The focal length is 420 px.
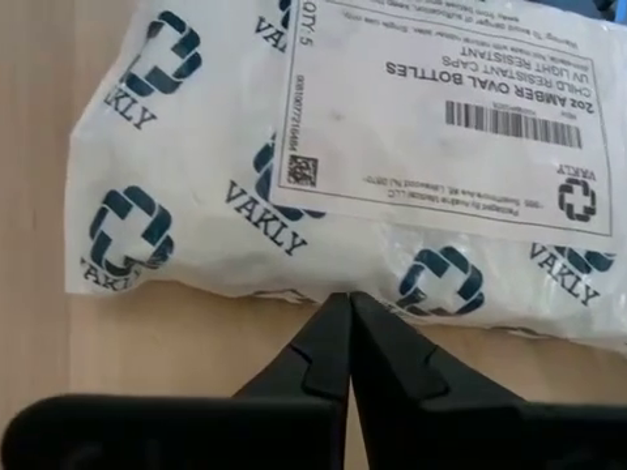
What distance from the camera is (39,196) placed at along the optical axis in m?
0.128

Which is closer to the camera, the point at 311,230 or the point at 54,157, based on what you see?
the point at 311,230

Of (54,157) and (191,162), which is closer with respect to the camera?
(191,162)

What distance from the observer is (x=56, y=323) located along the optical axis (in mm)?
113

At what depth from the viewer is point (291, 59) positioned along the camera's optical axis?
0.114 meters

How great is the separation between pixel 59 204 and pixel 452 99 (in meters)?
0.123

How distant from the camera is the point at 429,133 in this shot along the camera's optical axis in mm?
118

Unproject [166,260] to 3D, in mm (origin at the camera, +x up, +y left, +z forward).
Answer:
(-6, 37, 105)

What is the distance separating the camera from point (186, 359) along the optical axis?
0.384ft

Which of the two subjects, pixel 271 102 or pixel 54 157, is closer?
pixel 271 102

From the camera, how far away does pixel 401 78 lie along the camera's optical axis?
120 mm

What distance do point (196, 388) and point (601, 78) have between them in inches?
6.13

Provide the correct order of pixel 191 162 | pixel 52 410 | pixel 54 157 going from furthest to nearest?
pixel 54 157 > pixel 191 162 > pixel 52 410

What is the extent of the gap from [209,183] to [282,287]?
0.034m

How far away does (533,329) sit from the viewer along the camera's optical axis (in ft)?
0.426

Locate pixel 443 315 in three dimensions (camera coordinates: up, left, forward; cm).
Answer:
(-2.3, -3.6, 11.9)

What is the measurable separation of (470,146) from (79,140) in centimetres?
10.5

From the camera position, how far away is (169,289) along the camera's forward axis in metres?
0.123

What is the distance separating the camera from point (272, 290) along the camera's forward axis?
118mm

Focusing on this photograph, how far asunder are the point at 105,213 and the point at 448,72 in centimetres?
10.3

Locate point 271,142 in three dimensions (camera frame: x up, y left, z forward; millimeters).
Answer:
(24, 11, 108)

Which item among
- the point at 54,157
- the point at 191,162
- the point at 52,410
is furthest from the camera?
the point at 54,157

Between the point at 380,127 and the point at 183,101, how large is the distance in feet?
0.172
